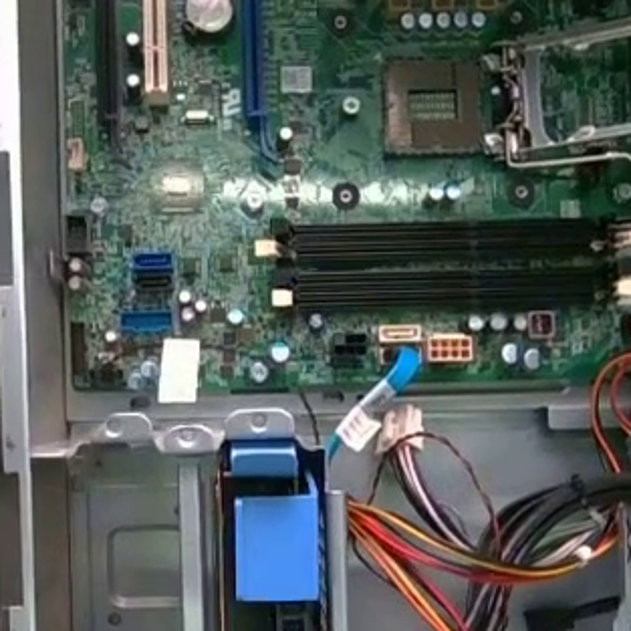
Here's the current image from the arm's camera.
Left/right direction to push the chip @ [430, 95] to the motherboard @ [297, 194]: left.
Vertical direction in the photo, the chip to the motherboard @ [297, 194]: down.
